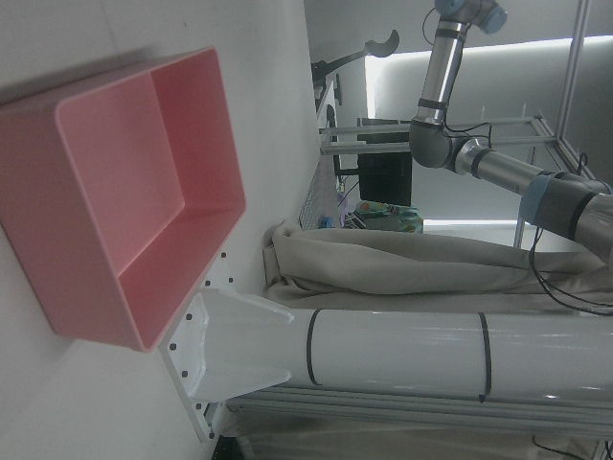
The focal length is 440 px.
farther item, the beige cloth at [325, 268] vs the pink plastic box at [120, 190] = beige cloth
